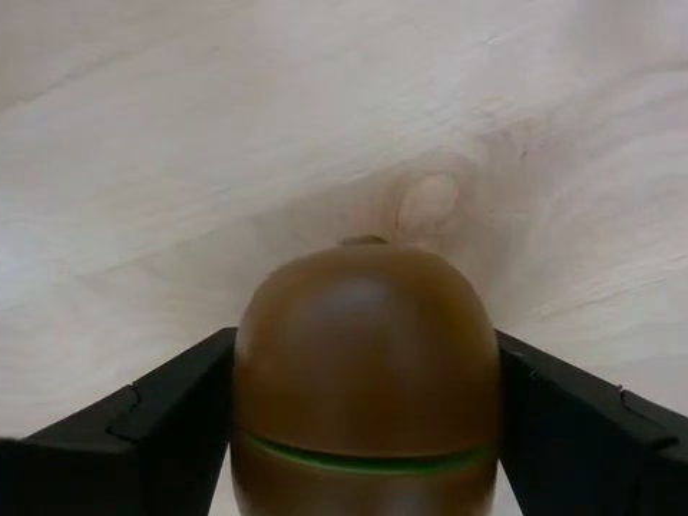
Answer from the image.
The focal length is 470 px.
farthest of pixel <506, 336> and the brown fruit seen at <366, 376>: Pixel <506, 336>.
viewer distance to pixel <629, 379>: 11 cm.
